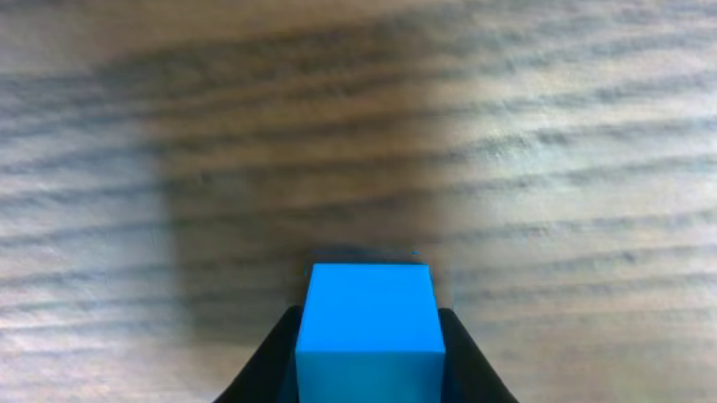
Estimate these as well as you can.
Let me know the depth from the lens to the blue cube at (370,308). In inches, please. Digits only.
3.2
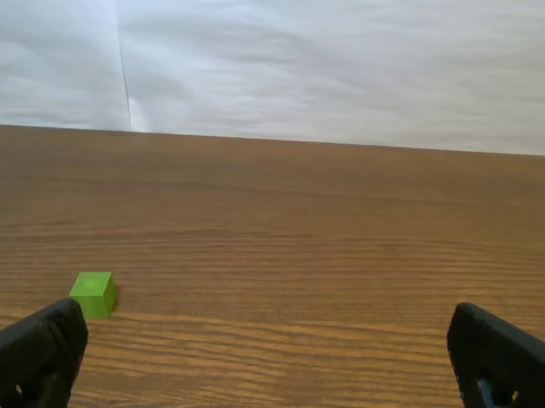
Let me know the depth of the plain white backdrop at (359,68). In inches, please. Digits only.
22.8
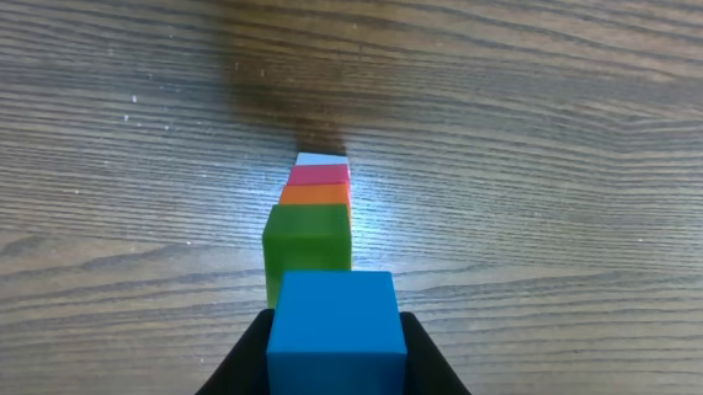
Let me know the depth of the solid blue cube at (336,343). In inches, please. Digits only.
3.1
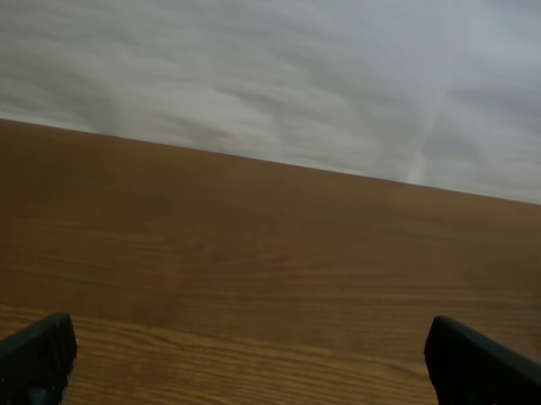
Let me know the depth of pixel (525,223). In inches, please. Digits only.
23.8
